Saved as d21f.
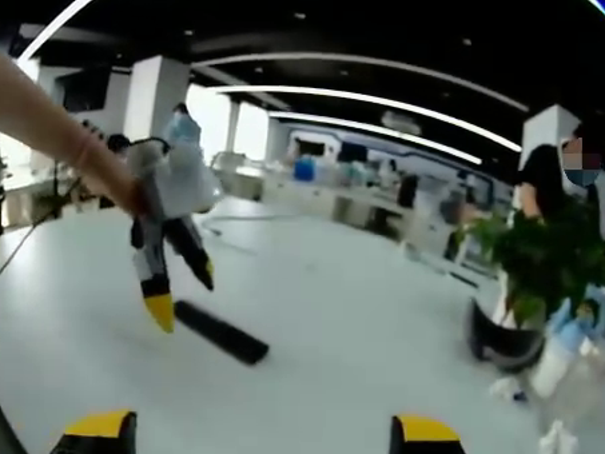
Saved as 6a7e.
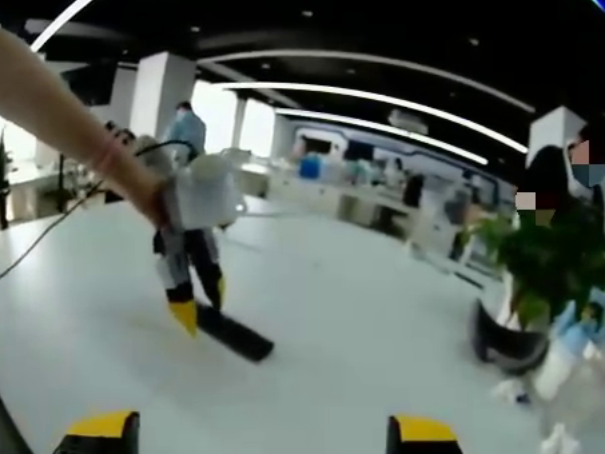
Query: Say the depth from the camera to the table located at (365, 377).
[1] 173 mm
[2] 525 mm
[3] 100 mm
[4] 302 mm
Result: [4]
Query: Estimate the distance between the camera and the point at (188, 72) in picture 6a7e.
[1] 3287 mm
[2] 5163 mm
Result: [1]
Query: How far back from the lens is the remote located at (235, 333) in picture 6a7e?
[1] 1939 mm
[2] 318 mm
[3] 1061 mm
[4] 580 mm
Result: [2]
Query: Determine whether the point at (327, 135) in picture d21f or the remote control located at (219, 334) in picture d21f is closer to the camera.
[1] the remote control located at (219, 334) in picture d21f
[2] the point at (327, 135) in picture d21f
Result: [1]
